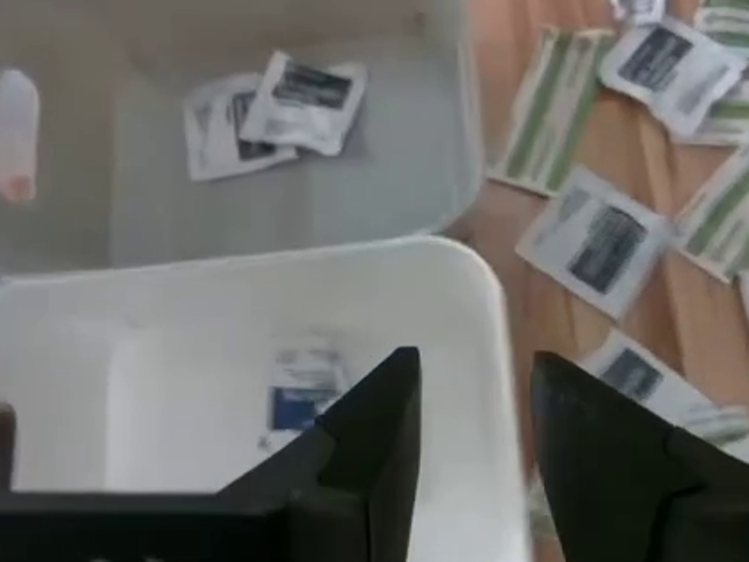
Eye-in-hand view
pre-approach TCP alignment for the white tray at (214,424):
left by 4.3in, down by 3.7in
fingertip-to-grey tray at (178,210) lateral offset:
left by 5.4in
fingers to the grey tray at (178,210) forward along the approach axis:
7.3in
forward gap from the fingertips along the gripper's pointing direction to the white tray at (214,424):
5.1in
